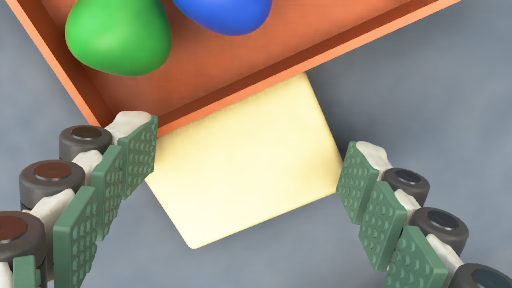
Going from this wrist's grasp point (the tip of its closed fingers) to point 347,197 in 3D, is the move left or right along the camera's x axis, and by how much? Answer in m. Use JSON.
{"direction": "right", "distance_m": 0.036}

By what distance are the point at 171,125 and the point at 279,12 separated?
0.056 m

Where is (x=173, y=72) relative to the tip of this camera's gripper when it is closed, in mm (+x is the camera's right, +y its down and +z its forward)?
(-28, -36, 12)

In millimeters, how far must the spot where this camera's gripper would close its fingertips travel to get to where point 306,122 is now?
30

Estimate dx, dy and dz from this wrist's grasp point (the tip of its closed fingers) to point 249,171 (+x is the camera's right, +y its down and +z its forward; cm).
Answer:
(0.0, 0.1, 1.8)

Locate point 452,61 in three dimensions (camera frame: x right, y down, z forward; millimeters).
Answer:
(76, -32, 166)

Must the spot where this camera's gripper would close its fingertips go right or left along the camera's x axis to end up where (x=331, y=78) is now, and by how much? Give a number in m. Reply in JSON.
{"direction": "right", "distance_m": 0.032}

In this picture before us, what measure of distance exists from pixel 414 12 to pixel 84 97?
115 millimetres

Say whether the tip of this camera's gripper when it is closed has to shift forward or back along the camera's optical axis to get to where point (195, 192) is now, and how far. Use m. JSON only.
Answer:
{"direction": "forward", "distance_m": 0.021}

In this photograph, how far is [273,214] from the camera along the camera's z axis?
0.176m

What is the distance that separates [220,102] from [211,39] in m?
0.024

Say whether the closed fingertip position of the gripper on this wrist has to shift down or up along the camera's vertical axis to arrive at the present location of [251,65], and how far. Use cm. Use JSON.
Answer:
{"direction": "up", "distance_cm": 3.9}

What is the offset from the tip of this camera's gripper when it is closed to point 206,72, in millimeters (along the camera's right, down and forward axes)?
(-16, -36, 13)

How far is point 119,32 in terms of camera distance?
0.125m

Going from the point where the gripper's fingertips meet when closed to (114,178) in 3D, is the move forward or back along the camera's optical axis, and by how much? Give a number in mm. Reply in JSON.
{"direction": "back", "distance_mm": 30}

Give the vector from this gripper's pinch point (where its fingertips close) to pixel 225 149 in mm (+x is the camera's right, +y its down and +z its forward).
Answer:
(-9, -7, 14)

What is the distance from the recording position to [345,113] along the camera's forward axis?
0.174 m

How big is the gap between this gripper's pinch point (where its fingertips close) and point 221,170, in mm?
20

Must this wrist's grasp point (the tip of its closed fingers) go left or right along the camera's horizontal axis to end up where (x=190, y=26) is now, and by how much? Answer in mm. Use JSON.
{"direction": "left", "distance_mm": 21}

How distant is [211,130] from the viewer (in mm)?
160
